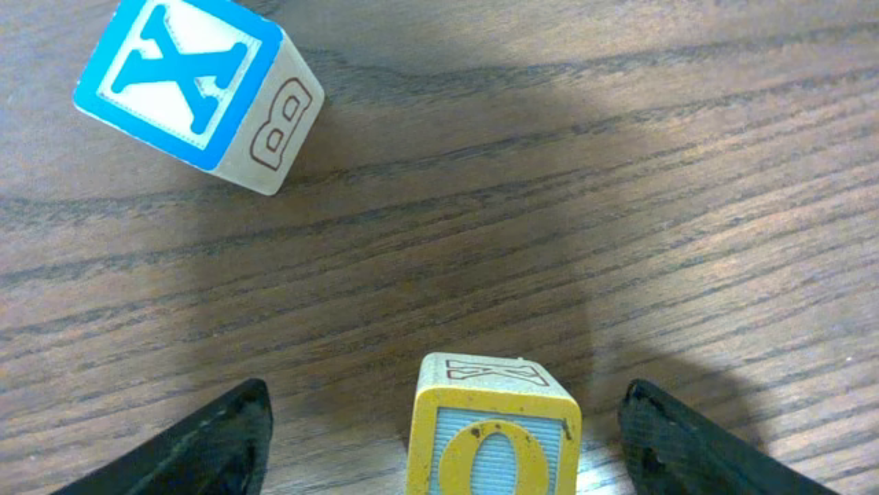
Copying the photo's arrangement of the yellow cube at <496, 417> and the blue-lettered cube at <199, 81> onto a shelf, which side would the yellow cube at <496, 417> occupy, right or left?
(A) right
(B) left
A
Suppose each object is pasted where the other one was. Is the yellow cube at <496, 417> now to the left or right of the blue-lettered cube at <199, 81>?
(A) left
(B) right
A
